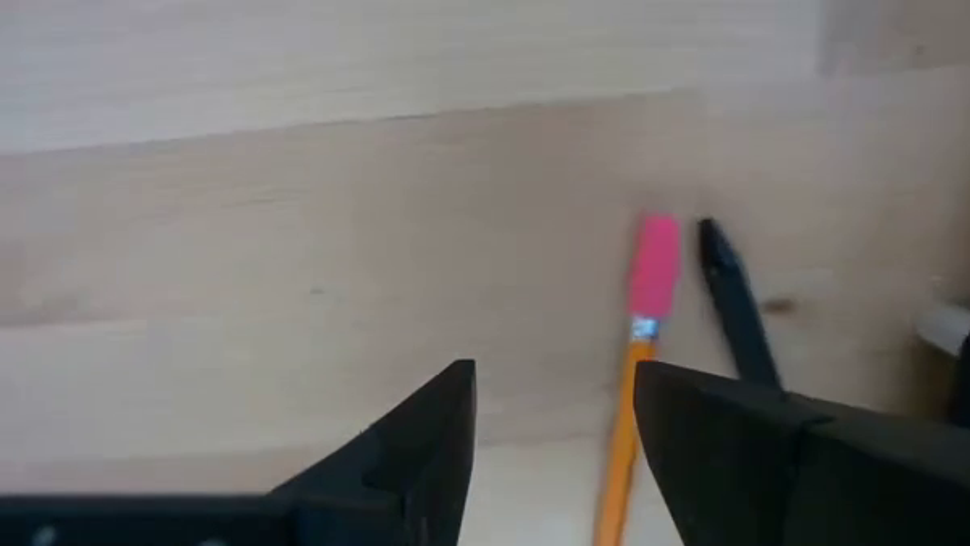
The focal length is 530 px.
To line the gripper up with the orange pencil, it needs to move 3cm right.
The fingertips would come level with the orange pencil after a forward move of 3cm.
